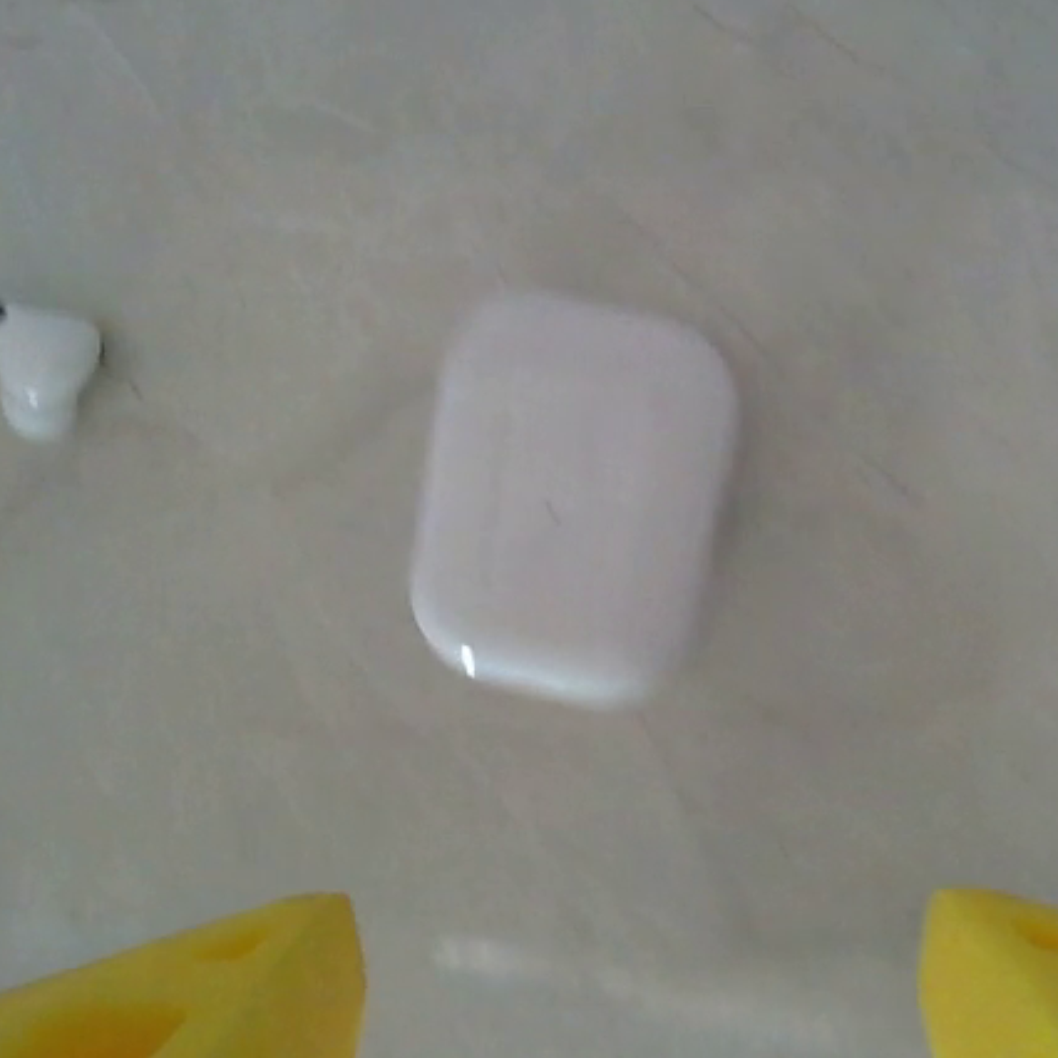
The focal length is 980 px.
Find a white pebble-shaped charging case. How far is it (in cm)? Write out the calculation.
Location: (587, 420)
Edge pixels: (530, 690), (609, 309)
Size in the image = sqrt((609 - 530)^2 + (690 - 309)^2) = 389 px
True size ≈ 5.9 cm
Distance from the camera = focal length * true size / size in the image = 980 * 5.9 / 389 = 14.9 cm
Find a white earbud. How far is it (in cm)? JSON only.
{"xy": [45, 348], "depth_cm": 16.3}
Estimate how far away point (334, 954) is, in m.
0.086
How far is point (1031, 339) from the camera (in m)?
0.143
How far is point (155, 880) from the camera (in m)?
0.194
